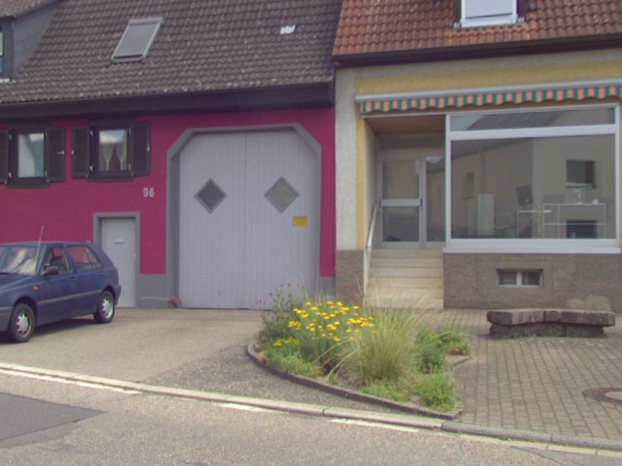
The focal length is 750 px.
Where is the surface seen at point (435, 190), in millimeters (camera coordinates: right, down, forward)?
(2928, -1009, 18630)

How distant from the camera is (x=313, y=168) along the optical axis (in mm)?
15320

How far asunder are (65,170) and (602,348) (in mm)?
11321

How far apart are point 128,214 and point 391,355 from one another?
9.83 metres

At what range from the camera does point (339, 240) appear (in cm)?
1490

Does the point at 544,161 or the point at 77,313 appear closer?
the point at 77,313

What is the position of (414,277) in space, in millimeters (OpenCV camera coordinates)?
(2006, 857, 15365)

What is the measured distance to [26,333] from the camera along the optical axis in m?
10.3

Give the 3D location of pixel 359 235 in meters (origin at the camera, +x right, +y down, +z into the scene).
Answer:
(0.89, 0.05, 14.82)

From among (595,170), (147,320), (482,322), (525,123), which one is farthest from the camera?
(595,170)

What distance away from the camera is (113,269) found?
13004 mm

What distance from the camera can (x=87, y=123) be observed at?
16.1m

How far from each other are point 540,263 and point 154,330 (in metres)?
6.99

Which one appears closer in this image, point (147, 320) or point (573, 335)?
point (573, 335)

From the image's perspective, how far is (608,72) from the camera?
14015mm

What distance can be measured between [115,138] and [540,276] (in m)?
9.04

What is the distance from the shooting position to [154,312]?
15.1m

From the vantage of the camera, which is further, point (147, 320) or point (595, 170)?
point (595, 170)

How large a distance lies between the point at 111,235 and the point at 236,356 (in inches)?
307

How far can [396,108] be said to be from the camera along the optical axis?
14.6m

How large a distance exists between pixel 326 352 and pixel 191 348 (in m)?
2.54

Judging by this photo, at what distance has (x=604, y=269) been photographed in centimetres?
1386

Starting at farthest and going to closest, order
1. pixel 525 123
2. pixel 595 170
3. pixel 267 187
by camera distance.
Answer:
pixel 595 170 > pixel 525 123 > pixel 267 187
